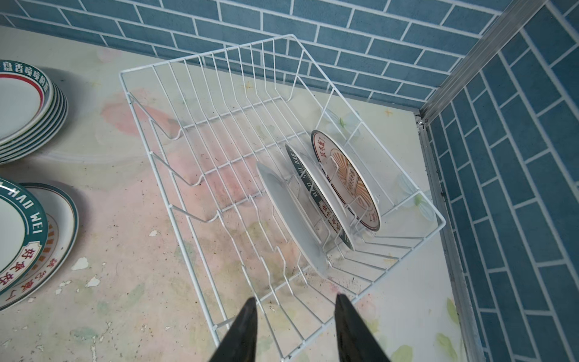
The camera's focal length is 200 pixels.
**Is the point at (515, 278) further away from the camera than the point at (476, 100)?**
Nope.

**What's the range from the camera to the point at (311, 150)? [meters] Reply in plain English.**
In this image, the depth of the point at (311, 150) is roughly 0.464 metres.

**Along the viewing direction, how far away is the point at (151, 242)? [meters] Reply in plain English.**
The depth of the point at (151, 242) is 0.336 metres.

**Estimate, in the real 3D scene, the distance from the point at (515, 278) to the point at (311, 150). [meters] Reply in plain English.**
The distance from the point at (515, 278) to the point at (311, 150) is 0.423 metres.

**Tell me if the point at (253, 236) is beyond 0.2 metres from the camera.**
Yep.

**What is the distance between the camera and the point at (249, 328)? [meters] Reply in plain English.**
The point at (249, 328) appears at a camera distance of 0.075 metres.

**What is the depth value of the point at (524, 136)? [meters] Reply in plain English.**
Along the camera's viewing axis, the point at (524, 136) is 0.364 metres out.

